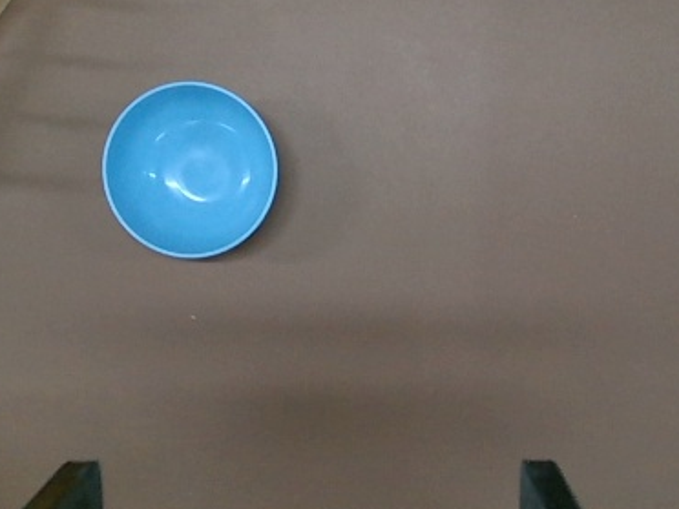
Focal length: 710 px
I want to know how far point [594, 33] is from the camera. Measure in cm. approximately 55.5 cm
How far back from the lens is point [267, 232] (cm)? approximately 58.7 cm
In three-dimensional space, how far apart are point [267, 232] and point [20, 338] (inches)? approximately 9.0 in
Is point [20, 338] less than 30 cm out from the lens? nope
